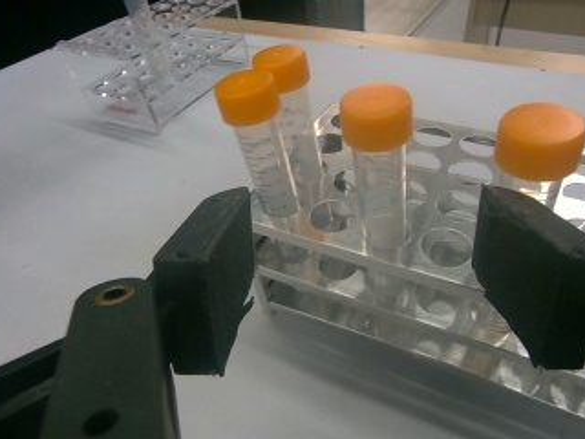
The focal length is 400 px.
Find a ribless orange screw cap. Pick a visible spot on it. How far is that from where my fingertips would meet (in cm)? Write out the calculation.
Where the fingertips would meet: at (367, 242), depth ≈ 11.2 cm
Ribless orange screw cap: at (245, 90), depth ≈ 12.7 cm
Forward = object depth − fingertip depth = 12.7 − 11.2 = 1.5 cm
Right of the fingertips ≈ -3.8 cm
Down from the fingertips ≈ -4.8 cm
Straight-line distance = √(forward² + right² + down²) = √(1.5² + (-3.8)² + (-4.8)²) = 6.3 cm
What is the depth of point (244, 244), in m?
0.095
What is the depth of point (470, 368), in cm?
17.0
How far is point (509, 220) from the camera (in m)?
0.087
